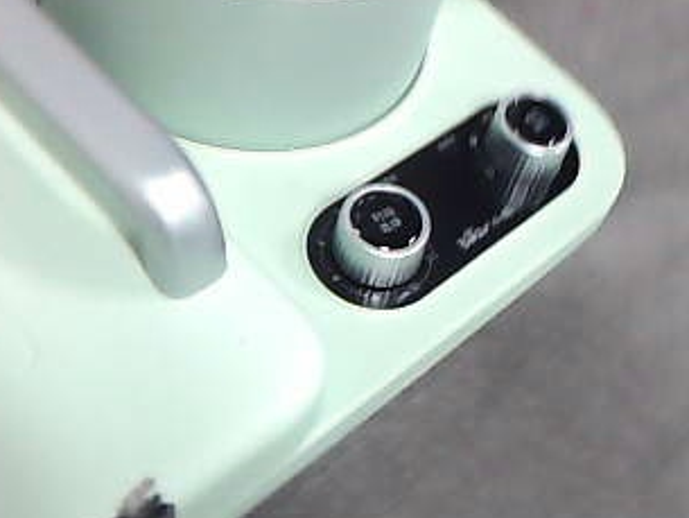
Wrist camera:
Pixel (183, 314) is 90 mm above the tabletop.
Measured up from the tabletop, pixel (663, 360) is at 0 mm.
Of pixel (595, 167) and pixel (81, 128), pixel (595, 167) is lower.
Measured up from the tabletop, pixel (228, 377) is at 89 mm.
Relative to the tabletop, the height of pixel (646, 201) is 0 mm.
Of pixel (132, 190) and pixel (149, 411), pixel (149, 411) is lower.
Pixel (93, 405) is 89 mm above the tabletop.
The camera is 369 mm above the tabletop.
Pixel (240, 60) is 105 mm above the tabletop.
